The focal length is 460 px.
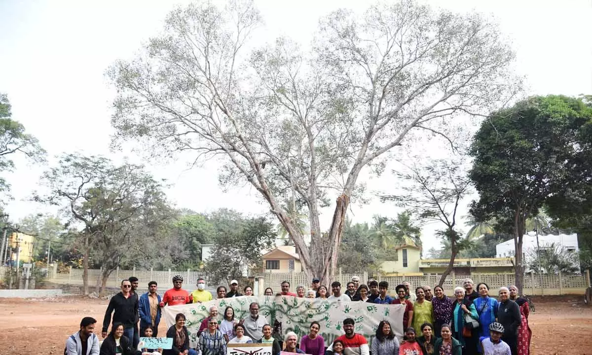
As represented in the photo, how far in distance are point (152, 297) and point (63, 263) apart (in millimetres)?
32010

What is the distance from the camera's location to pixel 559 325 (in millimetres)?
14742

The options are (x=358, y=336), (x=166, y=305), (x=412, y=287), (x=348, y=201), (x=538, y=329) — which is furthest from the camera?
(x=412, y=287)

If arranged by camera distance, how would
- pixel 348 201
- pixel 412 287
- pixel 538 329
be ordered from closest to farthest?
pixel 538 329, pixel 348 201, pixel 412 287

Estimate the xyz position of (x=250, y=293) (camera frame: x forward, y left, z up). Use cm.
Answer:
(892, 87, -223)

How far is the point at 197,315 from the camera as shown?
27.3 ft

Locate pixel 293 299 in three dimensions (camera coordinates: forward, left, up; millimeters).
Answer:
(8531, 50, -2231)

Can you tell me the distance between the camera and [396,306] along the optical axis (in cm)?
775

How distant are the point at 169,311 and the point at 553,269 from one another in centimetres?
2457

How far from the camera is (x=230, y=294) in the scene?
891cm

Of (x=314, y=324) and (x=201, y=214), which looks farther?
(x=201, y=214)

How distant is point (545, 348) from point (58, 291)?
29054 mm

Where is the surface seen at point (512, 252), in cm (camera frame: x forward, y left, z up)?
(3603, -1680, -583)

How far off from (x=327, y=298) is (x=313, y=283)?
905mm

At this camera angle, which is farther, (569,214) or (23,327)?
(569,214)

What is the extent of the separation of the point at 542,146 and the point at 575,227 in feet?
16.7

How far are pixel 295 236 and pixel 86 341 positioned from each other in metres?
10.3

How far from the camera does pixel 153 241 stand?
28203 millimetres

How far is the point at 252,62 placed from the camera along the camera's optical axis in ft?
56.3

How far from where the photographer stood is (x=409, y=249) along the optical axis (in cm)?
4225

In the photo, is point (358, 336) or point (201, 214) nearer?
point (358, 336)

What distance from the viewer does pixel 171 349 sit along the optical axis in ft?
23.3

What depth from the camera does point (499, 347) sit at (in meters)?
6.36
